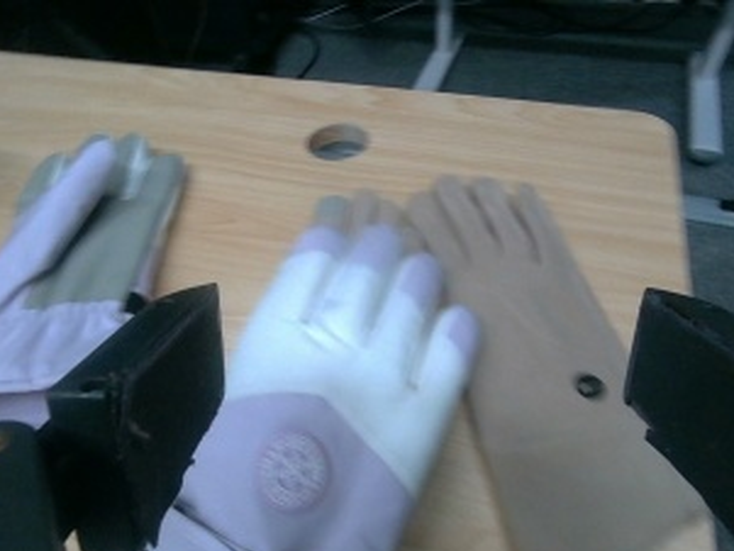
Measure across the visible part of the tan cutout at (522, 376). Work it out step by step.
Real span: about 8.7 cm
Edge pixels: (468, 404), (614, 329)
Span in pixels = sqrt((614 - 468)^2 + (404 - 329)^2) = 164 px
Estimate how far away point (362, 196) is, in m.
0.37
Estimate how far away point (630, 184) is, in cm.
36.5
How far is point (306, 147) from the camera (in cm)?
41.8
